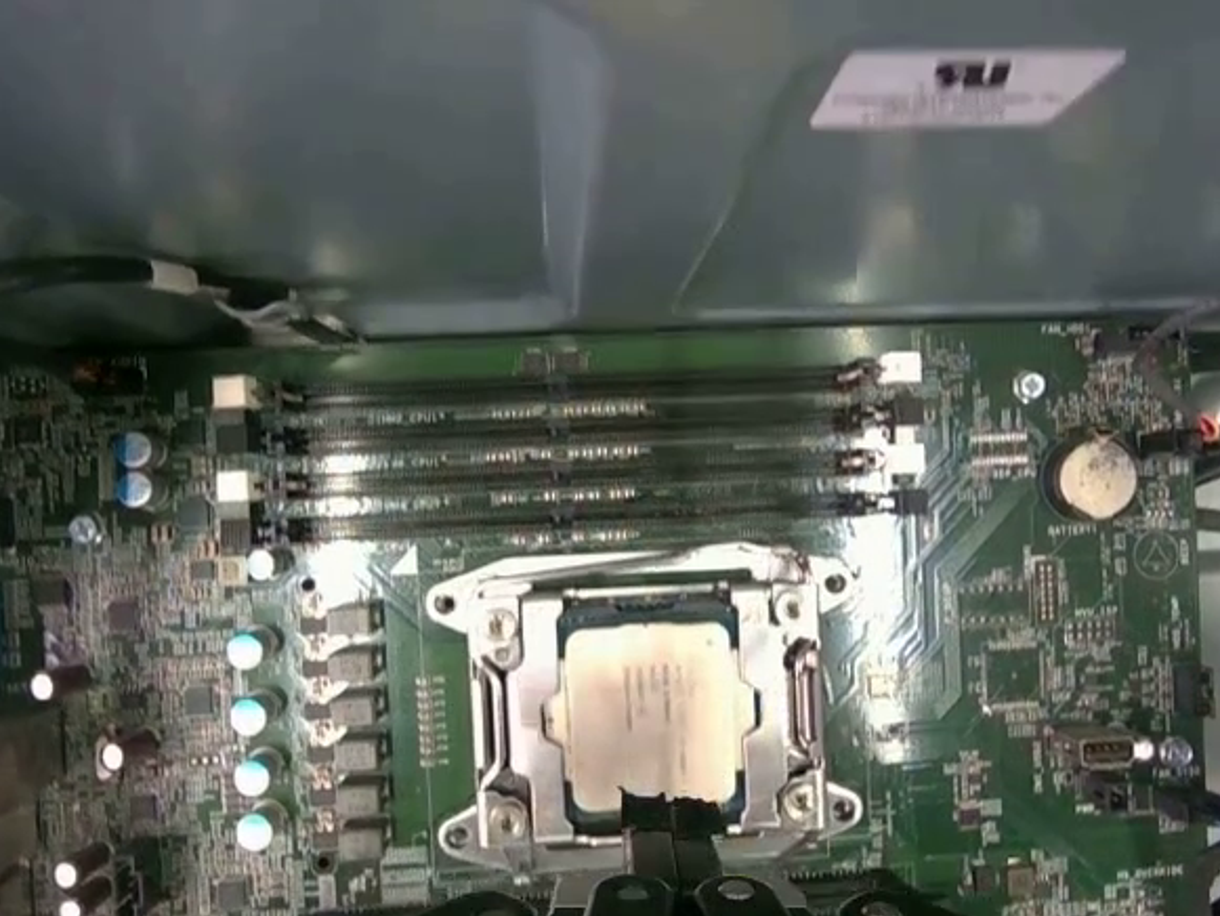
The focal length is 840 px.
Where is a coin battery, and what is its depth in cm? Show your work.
Pixel: (1097, 477)
Edge pixels: (1044, 476), (1137, 476)
Size in pixels = 1137 - 1044 = 93 px
Real size: about 2.3 cm
Distance = focal length * real size / size in pixels = 840 * 2.3 / 93 = 20.8 cm
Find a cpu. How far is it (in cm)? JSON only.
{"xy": [651, 702], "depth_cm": 19.5}
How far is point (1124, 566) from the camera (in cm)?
21.2
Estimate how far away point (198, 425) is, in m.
0.20
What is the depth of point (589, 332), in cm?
20.2
